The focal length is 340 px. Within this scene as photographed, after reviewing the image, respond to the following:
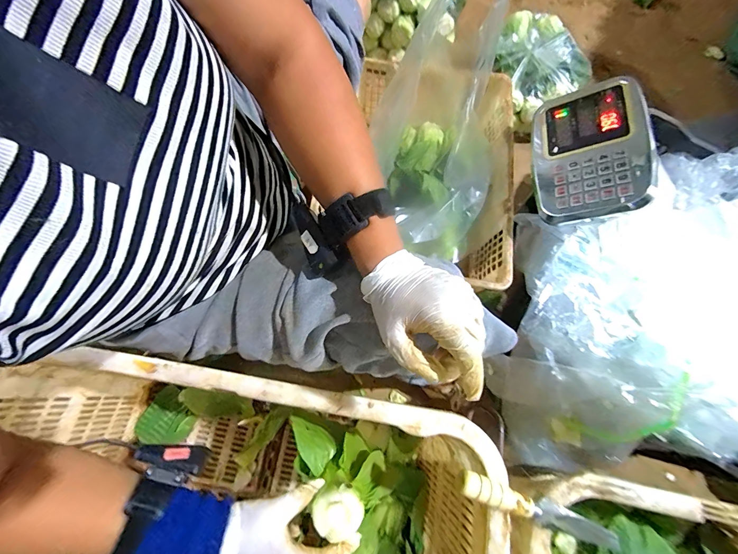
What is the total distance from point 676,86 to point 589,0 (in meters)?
0.421

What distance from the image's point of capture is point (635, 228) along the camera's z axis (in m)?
0.653

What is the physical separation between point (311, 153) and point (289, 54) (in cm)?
7.4

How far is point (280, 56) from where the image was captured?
0.864 feet

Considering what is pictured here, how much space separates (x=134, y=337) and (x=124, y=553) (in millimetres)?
208

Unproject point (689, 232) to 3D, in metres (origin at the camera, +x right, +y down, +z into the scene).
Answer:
(0.635, -0.088, 0.668)

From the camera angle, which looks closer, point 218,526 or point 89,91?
point 89,91

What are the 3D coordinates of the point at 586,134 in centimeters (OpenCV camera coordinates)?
(34.8, -22.8, 53.9)

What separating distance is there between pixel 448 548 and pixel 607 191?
1.820ft

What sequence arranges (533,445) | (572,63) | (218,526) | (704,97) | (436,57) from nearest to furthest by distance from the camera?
(218,526), (533,445), (436,57), (572,63), (704,97)

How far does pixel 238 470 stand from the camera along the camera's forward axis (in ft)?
2.209

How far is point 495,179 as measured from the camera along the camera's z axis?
65.6 centimetres

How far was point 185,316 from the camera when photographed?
372 millimetres

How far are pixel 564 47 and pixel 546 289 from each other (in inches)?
26.35

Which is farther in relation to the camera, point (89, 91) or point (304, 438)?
point (304, 438)

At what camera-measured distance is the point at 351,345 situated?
348 millimetres

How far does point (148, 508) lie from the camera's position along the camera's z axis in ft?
1.054

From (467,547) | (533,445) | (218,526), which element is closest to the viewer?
(218,526)

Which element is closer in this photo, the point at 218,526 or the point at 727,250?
the point at 218,526

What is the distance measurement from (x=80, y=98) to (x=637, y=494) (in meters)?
0.590

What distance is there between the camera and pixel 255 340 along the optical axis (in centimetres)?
37.0

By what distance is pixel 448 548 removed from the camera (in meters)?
0.463

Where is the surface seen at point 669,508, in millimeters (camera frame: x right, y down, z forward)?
(327, 253, 367)
